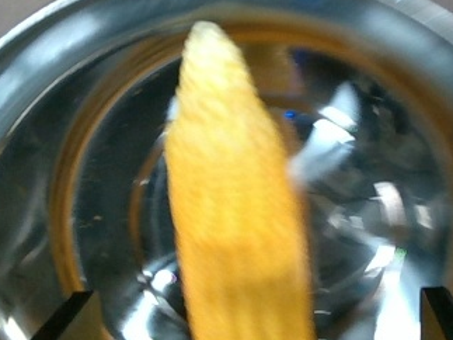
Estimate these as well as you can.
- axial distance tip to the corn: 0.024 m
- the corn left-right offset: left: 0.009 m
